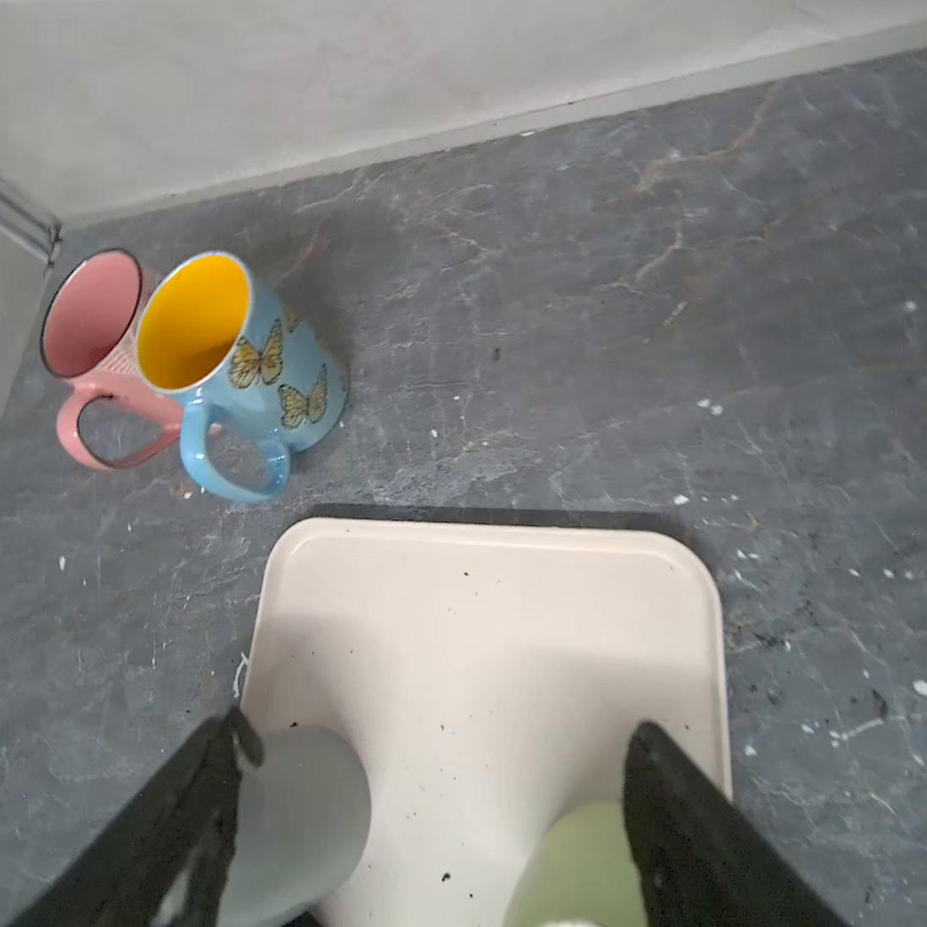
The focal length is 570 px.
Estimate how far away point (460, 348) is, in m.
0.39
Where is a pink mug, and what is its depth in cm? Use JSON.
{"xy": [92, 320], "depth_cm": 39.2}
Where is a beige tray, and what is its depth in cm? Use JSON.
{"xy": [486, 650], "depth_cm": 31.8}
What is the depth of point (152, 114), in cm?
50.8
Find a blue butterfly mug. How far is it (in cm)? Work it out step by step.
Position in the image: (261, 369)
Edge pixels: (181, 429), (292, 312)
Size in the image = √((292 − 181)² + (429 − 312)²) = 161 px
Actual size ≈ 9.0 cm
Depth = focal length × actual size ÷ size in the image = 570 × 9.0 ÷ 161 = 31.9 cm
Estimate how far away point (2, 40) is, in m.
0.46
